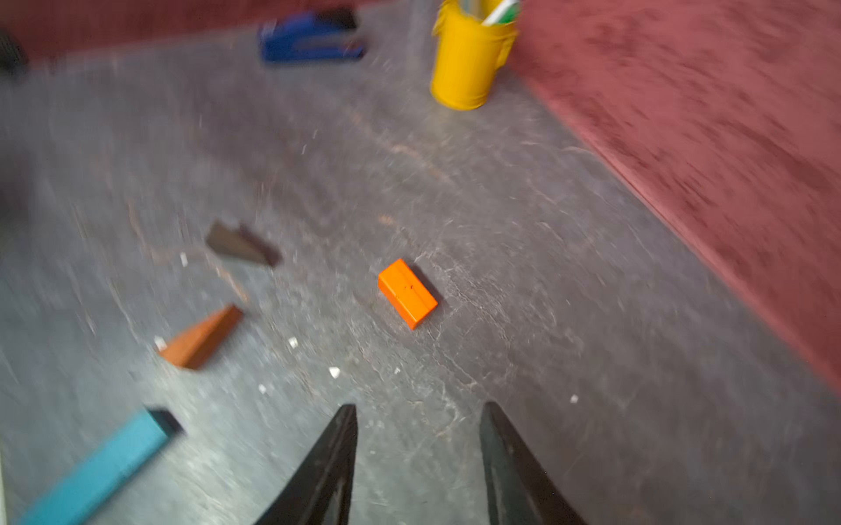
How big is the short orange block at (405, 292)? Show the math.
Actual size ≈ 6.0 cm
Edge pixels: (386, 268), (425, 316)
Size in pixels = sqrt((425 - 386)^2 + (316 - 268)^2) = 62 px
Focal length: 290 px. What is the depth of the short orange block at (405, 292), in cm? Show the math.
Distance from the camera = focal length * actual size / size in pixels = 290 * 6.0 / 62 = 28.1 cm
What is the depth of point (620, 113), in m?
0.43
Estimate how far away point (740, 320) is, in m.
0.35
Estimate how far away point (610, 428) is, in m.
0.29
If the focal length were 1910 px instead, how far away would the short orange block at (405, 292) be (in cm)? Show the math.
Distance from the camera = focal length * actual size / size in pixels = 1910 * 6.0 / 62 = 184.8 cm
